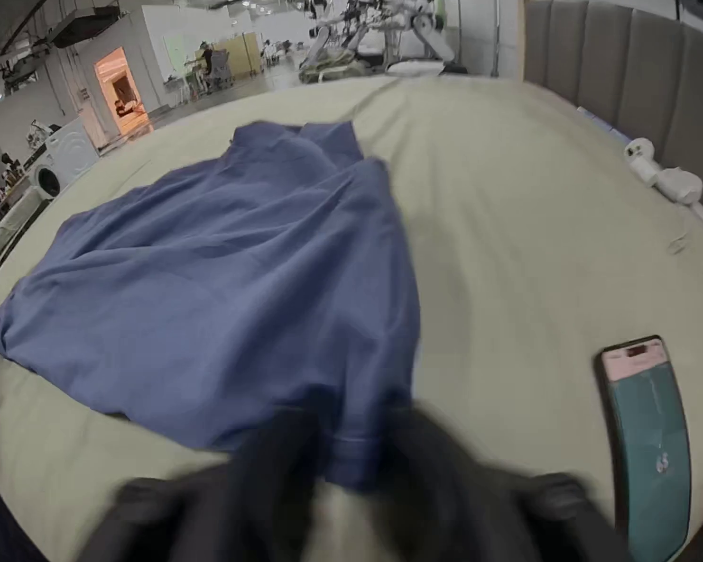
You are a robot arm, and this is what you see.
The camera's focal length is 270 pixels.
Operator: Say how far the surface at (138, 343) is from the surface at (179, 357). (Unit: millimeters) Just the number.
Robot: 37
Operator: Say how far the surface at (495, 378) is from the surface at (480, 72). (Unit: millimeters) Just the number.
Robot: 3876
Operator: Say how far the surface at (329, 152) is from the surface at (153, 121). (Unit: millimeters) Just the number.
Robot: 7147
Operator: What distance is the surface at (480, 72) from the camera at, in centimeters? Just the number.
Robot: 247.0
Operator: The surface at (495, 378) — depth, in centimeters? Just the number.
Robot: 12.0
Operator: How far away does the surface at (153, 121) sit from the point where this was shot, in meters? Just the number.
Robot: 4.434
